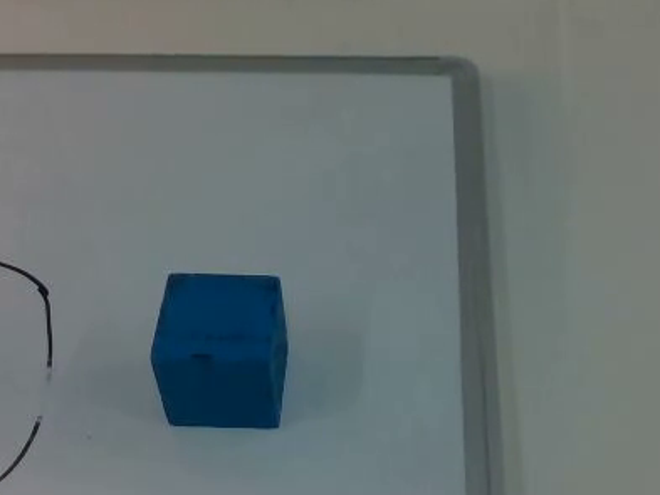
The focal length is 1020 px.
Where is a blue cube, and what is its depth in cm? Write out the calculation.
Location: (219, 351)
Edges: (219, 276), (219, 427)
Apparent size = 427 - 276 = 151 px
True size ≈ 6.7 cm
Depth = focal length × true size / apparent size = 1020 × 6.7 / 151 = 45.3 cm
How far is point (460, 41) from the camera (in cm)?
66.0
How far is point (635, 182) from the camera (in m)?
0.569
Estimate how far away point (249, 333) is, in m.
0.425
